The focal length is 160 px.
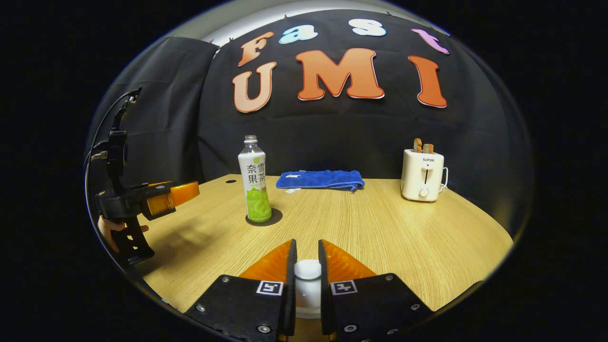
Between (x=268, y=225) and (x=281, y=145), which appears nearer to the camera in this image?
(x=268, y=225)

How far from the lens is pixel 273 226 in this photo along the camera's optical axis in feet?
1.021

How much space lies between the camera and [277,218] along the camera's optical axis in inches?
13.74

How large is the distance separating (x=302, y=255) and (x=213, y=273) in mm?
155

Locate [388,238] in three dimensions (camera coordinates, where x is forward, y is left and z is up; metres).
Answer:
(0.233, -0.166, -0.139)

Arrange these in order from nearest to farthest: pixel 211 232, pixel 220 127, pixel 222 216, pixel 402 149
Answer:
pixel 211 232
pixel 222 216
pixel 402 149
pixel 220 127

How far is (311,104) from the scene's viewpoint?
0.601 meters

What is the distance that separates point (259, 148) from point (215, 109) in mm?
779

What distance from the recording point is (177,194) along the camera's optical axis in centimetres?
16.2

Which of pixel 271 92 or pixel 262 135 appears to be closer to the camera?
pixel 271 92

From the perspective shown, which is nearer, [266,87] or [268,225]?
[268,225]

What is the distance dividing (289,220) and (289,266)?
24.8 cm

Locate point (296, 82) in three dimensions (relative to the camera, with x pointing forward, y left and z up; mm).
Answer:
(574, 34, 495)

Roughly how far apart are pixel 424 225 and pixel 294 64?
0.861 meters

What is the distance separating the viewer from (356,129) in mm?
589

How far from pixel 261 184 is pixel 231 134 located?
646mm

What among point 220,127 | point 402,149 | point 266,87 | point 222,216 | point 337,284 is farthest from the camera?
point 220,127

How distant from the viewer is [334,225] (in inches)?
12.00

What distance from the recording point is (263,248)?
23.4cm

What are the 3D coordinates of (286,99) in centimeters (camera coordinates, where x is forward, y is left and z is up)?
(62.4, 8.2, 41.3)

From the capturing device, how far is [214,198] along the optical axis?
47.3 cm

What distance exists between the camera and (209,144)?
2.769 feet

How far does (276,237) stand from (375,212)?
0.833 ft
